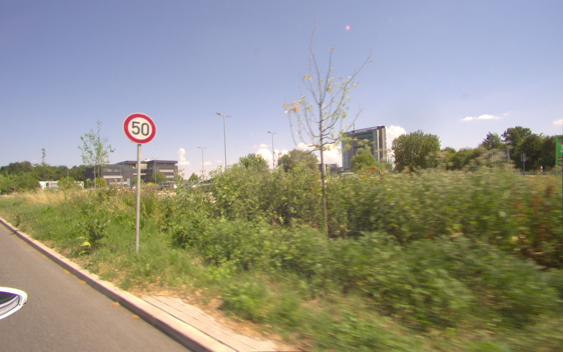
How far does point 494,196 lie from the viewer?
390 cm

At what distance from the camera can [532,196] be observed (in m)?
4.43

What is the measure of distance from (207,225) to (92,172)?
13046 millimetres

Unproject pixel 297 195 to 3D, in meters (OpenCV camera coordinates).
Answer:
(0.43, 0.38, 7.84)

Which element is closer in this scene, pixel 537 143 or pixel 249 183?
pixel 249 183

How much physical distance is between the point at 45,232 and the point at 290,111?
739 centimetres

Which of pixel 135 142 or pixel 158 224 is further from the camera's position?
pixel 158 224

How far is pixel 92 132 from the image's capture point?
51.9 feet

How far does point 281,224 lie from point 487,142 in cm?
8238

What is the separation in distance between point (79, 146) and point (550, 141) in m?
75.2

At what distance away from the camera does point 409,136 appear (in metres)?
44.8

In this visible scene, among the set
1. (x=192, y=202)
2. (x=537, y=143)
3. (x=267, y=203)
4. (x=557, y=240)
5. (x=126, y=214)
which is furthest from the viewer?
(x=537, y=143)

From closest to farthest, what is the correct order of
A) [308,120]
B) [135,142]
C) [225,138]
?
[135,142] → [308,120] → [225,138]

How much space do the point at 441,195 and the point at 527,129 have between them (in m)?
82.1

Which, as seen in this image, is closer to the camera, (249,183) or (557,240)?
(557,240)

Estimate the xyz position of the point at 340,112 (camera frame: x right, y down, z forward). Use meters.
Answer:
(1.27, -1.45, 6.29)

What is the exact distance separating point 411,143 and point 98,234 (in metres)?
44.9

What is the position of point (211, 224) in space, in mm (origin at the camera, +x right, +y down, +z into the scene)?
(-1570, 934, 6435)

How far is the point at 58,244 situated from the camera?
6749 mm

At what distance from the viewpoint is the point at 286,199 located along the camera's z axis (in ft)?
24.1

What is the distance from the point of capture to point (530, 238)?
3.83 metres

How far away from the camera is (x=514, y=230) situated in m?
3.90

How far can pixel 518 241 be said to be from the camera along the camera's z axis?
13.1 feet
